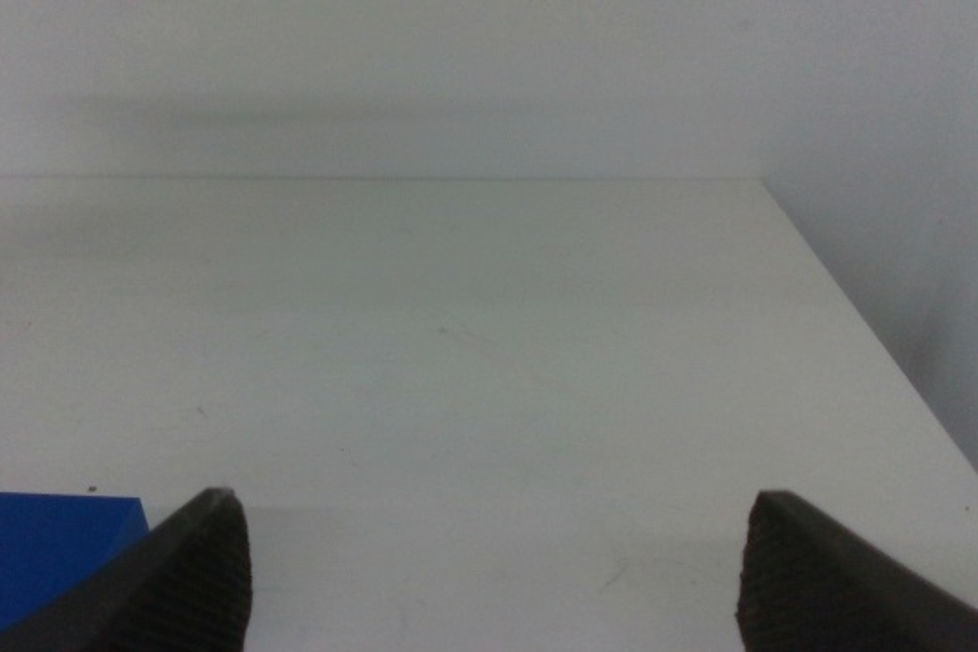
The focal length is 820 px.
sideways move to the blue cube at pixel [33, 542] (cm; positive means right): -13.2
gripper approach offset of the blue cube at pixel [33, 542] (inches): 4.2
